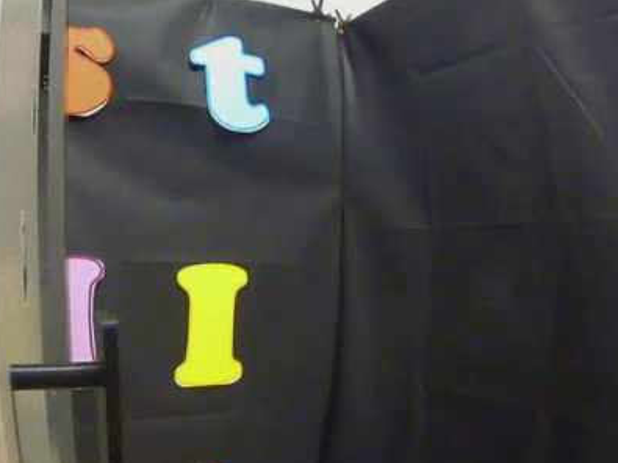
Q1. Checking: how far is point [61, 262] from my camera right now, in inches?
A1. Its depth is about 16.3 inches.

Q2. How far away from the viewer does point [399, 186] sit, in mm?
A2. It's about 1103 millimeters away.

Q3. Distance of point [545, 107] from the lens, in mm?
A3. The camera is 764 millimeters from point [545, 107].

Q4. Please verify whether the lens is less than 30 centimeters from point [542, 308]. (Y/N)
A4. N

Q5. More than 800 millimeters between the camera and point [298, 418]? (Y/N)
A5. Y

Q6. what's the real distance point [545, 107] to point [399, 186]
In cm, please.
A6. The distance is about 41.7 centimeters.

